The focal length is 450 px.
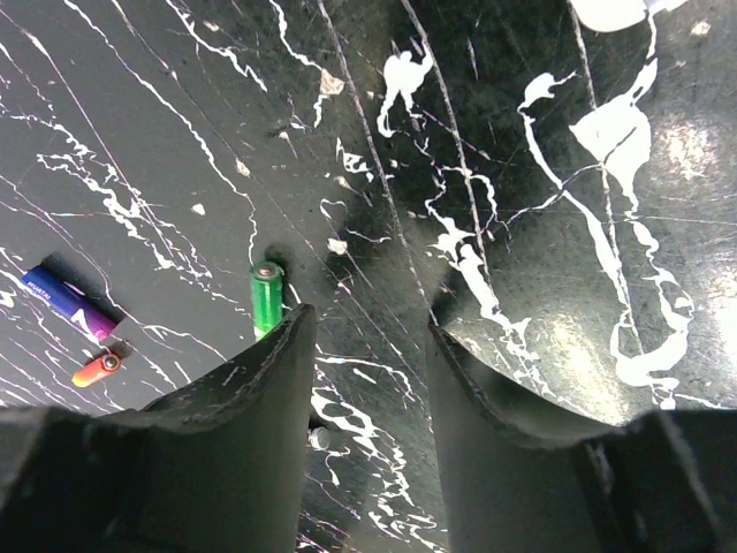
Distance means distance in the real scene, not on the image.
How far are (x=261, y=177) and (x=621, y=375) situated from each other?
127 mm

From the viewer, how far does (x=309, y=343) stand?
0.488ft

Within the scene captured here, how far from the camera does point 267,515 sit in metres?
0.091

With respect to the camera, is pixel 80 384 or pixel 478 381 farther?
pixel 80 384

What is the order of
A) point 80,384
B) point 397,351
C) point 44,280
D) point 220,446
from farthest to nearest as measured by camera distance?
point 80,384, point 44,280, point 397,351, point 220,446

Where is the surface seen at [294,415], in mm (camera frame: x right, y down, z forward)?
(-21, 35, 119)

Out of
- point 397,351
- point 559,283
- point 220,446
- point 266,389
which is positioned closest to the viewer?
point 220,446

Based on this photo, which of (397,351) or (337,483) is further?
(337,483)

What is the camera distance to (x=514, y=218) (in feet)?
0.385

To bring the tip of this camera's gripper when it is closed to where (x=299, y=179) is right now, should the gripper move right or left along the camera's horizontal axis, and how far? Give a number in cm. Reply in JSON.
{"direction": "left", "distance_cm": 1.9}

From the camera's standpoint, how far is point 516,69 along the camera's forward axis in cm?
9.4

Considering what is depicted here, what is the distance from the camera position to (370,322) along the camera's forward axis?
0.161 m

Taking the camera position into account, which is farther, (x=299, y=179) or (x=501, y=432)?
(x=299, y=179)

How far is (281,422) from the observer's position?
10.3cm

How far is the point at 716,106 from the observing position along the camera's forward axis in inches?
3.46

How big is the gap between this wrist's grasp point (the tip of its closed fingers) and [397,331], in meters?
0.015

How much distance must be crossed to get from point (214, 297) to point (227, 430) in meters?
0.118

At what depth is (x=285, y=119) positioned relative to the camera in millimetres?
118

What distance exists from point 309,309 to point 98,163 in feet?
0.280

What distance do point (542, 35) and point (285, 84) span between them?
60 millimetres

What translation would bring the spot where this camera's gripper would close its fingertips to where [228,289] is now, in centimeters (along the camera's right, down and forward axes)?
(-5.4, -1.6, 2.4)

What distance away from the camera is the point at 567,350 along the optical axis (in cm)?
14.2

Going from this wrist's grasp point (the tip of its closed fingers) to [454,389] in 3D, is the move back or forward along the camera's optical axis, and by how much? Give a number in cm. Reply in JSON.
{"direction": "back", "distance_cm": 4.7}

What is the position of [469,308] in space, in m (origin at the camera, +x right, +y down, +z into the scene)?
(0.030, 0.008, 0.142)

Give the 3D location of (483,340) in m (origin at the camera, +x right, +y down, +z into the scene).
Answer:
(0.037, 0.020, 0.150)

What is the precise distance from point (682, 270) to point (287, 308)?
124 mm
